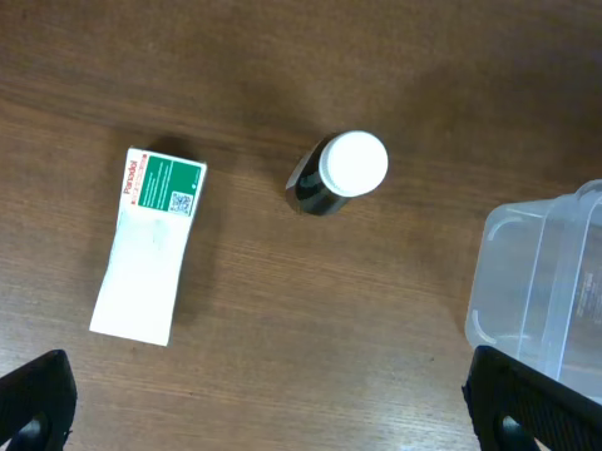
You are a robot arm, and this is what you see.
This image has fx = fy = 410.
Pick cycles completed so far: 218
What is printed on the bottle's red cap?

The bottle's cap is plain white.

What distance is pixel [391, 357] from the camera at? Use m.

0.31 metres

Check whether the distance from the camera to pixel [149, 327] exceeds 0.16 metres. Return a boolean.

True

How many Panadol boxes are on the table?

One

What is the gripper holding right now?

Nothing

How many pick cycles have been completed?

218 pick cycles

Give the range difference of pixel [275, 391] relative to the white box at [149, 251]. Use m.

0.05 metres

